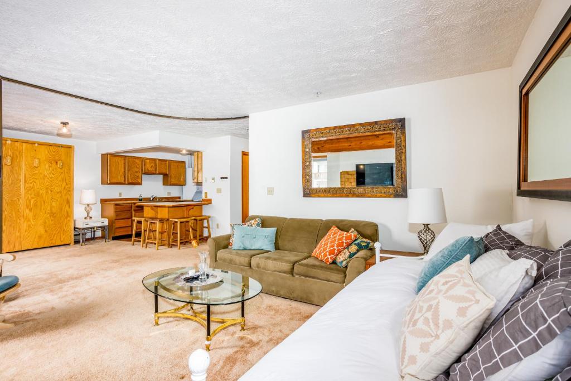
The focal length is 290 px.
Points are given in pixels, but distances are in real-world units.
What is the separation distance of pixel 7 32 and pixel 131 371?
2668 millimetres

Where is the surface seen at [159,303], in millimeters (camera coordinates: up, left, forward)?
(-1200, 1338, 3104)

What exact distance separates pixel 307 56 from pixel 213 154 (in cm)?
461

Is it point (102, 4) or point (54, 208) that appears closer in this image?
point (102, 4)

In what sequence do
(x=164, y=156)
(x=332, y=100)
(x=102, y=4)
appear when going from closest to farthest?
(x=102, y=4)
(x=332, y=100)
(x=164, y=156)

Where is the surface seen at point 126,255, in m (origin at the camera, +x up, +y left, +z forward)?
(-1.20, 2.92, 5.38)

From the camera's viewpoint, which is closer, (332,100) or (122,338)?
(122,338)

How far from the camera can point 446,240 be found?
2.24 metres

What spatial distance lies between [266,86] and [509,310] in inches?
124

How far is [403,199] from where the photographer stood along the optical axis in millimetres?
3420

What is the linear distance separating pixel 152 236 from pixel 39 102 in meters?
3.36

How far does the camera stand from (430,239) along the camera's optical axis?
2.87 meters

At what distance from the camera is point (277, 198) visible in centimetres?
439

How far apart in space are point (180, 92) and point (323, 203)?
7.60 feet

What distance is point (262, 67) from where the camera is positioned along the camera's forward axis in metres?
2.90

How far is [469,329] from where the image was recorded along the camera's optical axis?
855mm

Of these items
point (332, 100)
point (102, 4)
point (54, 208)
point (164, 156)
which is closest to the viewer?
point (102, 4)

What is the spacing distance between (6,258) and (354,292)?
3.23 m

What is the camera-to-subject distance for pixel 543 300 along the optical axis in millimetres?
703

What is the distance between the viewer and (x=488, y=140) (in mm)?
3012

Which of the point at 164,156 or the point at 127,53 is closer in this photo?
the point at 127,53

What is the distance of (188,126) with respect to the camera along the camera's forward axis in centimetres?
557

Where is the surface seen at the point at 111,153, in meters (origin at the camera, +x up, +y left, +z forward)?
(0.90, 4.20, 7.07)
